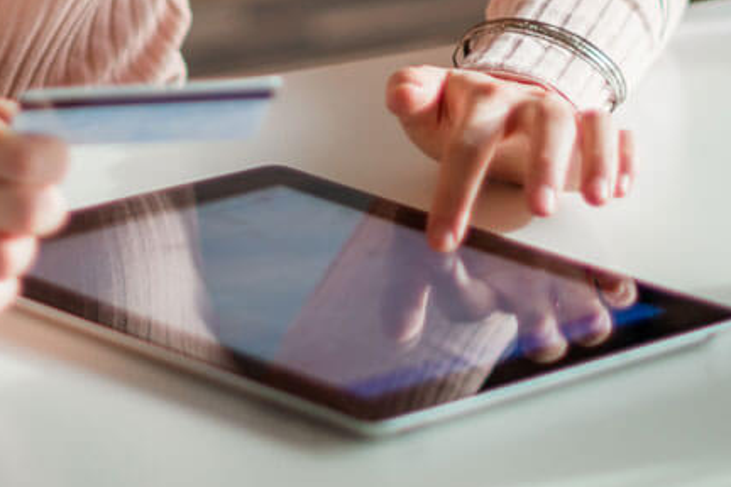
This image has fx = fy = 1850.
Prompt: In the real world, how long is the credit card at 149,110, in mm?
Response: 79mm or so.

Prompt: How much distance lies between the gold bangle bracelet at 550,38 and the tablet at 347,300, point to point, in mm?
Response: Around 253mm, point to point.

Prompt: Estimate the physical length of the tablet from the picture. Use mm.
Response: 245mm.

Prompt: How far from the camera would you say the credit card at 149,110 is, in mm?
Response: Around 574mm.

